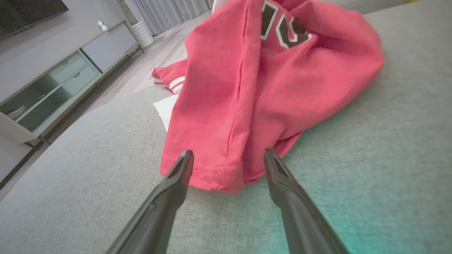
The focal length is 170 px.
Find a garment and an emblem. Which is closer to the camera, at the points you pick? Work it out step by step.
Garment: pixel (247, 88), depth ≈ 11.5 cm
Emblem: pixel (283, 28), depth ≈ 15.5 cm
Comparison: 11.5 < 15.5
Closer to the camera: garment
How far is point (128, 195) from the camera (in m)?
0.167
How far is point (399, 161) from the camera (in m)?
0.096
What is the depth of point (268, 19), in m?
0.147
